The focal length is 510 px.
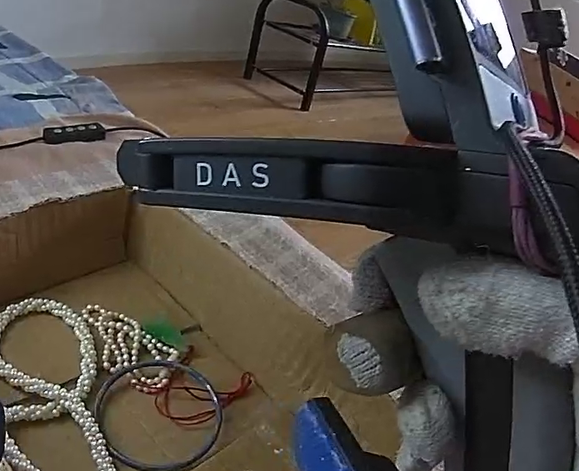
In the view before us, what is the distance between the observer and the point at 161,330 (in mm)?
310

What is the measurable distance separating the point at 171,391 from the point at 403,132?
183.2 cm

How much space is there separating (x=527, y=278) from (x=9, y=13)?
5.476 ft

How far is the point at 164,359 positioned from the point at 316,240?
827 mm

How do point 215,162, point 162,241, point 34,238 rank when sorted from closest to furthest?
point 215,162 < point 34,238 < point 162,241

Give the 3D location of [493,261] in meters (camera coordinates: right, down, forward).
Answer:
(0.051, 0.005, 0.121)

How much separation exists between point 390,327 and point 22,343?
0.728ft

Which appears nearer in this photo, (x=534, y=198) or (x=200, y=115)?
(x=534, y=198)

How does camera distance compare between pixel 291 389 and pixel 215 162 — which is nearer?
pixel 215 162

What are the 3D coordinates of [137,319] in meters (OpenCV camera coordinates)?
(-0.096, 0.054, 0.316)

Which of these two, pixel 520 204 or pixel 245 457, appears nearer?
pixel 520 204

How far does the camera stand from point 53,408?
0.778 feet

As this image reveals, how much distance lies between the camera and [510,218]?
0.111 m

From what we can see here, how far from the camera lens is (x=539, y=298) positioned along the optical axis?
0.364 ft

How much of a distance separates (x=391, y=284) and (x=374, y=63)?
8.770 feet

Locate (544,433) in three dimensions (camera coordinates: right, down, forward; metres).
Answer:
(0.079, 0.054, 0.131)

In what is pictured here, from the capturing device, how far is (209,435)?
266 millimetres

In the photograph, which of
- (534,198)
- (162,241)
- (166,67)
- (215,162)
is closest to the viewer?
(534,198)

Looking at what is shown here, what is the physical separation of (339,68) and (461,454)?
2.437 metres

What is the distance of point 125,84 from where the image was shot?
1.588m

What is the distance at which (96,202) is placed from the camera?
1.057ft

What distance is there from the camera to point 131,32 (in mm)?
1711

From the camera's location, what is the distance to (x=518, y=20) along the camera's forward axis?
99.89 inches
